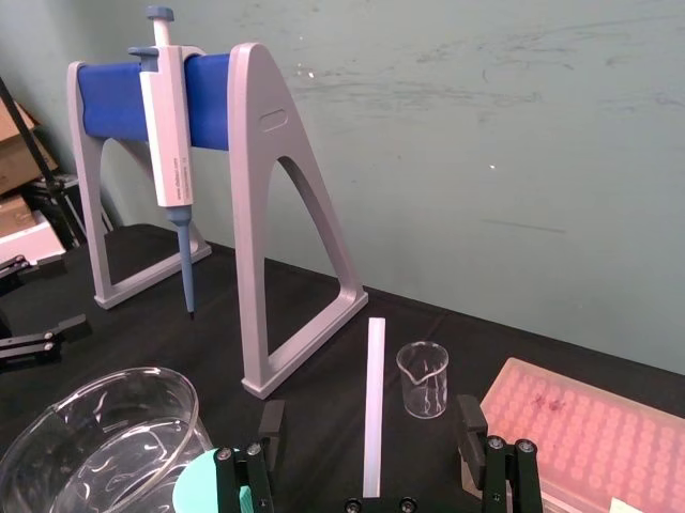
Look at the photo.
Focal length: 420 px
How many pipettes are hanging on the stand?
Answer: There is one pipette on the stand.
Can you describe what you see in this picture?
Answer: A lab-style setup on a black-covered table shows a pipette on a blue and grey stand, clear beakers, an upright white strip and a pink box, with black gripper parts at the edges and a grey-green wall behind.
I want the depth gap: how far behind the pink tip box at x=579, y=428 is the spot at x=102, y=27, in metres? Leave out the unit.
Answer: 0.736
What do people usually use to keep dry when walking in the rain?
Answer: An umbrella or a raincoat
What's the straight distance from the pink tip box at x=579, y=428 over to the spot at x=530, y=21, in metres? Leave out the unit.
Answer: 0.460
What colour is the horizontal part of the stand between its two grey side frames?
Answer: Blue
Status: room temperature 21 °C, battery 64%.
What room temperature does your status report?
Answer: The room temperature is 21 °C.
